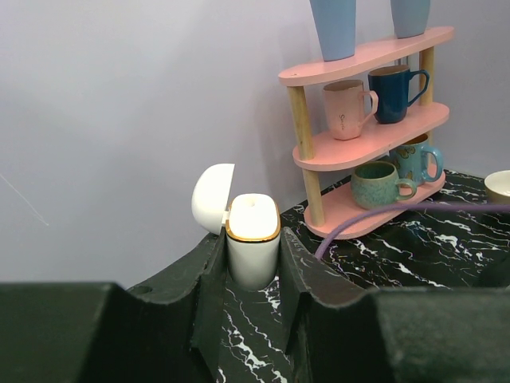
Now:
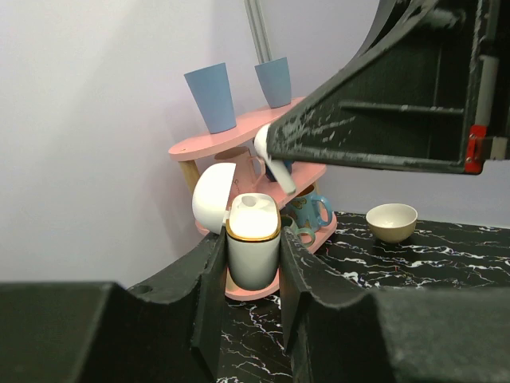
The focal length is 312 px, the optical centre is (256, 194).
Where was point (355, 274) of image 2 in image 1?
[454, 238]
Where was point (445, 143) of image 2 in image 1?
moved
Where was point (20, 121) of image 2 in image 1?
[150, 30]
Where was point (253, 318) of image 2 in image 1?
[332, 256]
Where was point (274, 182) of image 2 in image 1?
[383, 124]
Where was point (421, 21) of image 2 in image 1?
moved
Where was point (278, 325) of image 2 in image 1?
[357, 268]
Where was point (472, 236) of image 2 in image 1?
out of view
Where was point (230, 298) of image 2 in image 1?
[313, 233]
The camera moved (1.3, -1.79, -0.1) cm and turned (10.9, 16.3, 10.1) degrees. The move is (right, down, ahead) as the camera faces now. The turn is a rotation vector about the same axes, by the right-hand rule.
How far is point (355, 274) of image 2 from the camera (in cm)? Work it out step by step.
Match in image 1: (454, 238)
Lens distortion: small
Without the rotation = (454, 238) rotated by (-10.9, -16.3, -10.1) degrees = (359, 266)
Disparity in y = 266 − 274 = -8 px, too small to triangulate
Depth ≈ 68.0 cm
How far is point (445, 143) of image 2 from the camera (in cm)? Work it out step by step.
Match in image 1: it moved, so can't triangulate
Depth ≈ 13.0 cm
